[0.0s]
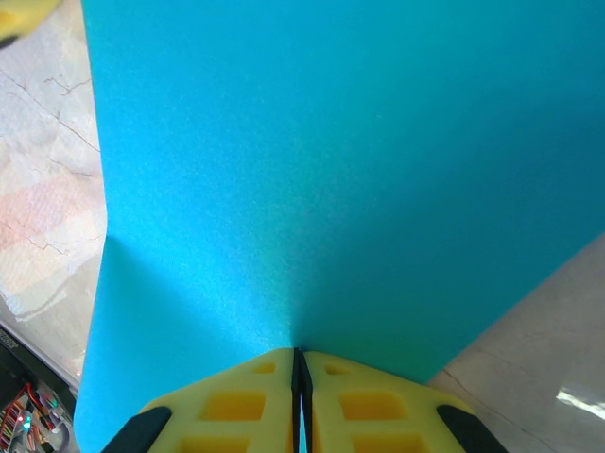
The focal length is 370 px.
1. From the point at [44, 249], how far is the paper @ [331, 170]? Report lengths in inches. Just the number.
6
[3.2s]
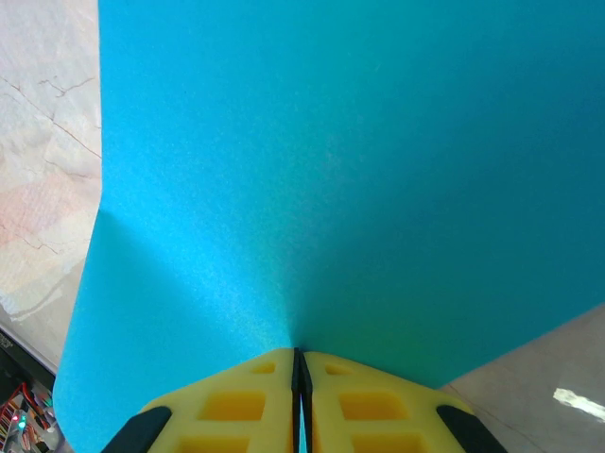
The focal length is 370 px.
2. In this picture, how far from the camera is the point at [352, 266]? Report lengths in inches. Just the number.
3
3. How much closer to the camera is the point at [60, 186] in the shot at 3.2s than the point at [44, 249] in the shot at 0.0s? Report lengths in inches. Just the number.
2
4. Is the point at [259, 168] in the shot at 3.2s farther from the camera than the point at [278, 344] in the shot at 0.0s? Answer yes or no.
No
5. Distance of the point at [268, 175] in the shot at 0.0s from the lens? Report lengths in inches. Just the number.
3
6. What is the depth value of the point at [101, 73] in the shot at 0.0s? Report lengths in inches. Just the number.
3
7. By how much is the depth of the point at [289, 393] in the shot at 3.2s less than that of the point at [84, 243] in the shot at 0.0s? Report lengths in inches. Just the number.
3
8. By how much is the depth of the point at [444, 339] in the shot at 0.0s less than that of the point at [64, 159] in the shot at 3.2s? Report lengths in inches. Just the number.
2
